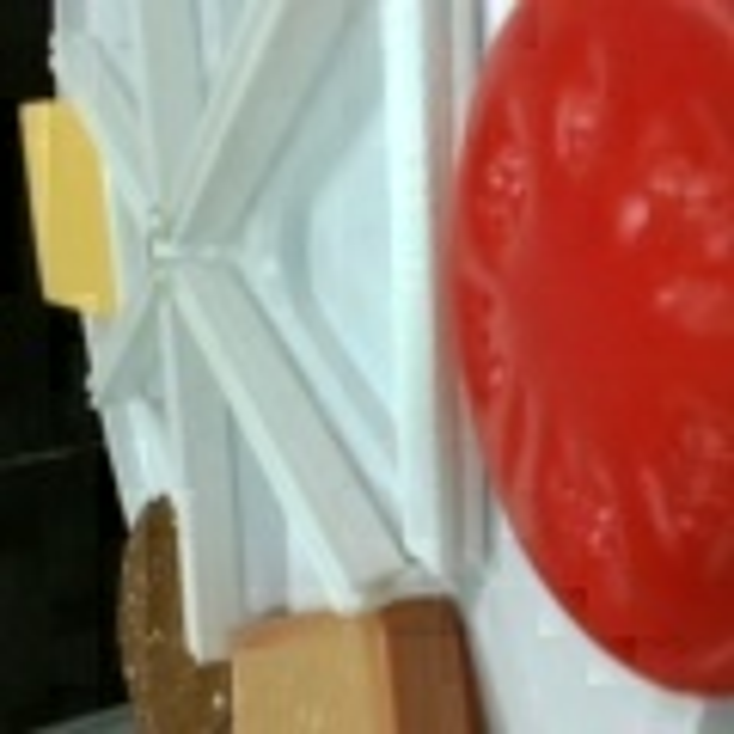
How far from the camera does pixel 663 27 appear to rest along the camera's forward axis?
0.227ft

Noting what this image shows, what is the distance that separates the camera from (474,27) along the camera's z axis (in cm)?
11.2

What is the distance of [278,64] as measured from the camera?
12.8 centimetres

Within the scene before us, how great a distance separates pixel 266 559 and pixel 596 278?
0.447ft

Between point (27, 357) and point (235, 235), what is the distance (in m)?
0.48

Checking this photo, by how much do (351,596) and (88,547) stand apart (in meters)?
0.58

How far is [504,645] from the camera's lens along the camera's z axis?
0.13 m

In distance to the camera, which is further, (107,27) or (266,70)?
(107,27)

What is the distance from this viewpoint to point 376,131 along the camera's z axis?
139mm

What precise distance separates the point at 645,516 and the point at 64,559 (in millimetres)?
641

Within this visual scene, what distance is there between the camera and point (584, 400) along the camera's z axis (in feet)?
0.28

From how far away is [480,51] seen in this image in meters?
0.11

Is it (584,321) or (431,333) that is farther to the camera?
(431,333)

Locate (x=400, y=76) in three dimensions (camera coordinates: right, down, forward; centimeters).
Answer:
(0.0, -3.9, 11.3)

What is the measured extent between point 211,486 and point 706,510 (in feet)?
0.45

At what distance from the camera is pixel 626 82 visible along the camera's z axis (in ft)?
0.24

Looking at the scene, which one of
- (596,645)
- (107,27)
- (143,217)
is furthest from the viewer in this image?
(107,27)

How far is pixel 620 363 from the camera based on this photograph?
78 millimetres

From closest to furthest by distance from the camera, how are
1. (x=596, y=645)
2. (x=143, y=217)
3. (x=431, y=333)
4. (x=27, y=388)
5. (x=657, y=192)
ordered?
(x=657, y=192)
(x=596, y=645)
(x=431, y=333)
(x=143, y=217)
(x=27, y=388)

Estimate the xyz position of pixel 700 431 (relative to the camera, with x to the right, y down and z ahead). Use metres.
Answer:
(0.022, 0.003, 0.069)

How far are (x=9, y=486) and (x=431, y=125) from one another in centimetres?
58.6

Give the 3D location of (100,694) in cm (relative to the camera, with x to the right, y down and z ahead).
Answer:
(-21.9, 22.2, 69.6)

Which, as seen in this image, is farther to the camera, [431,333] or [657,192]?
[431,333]
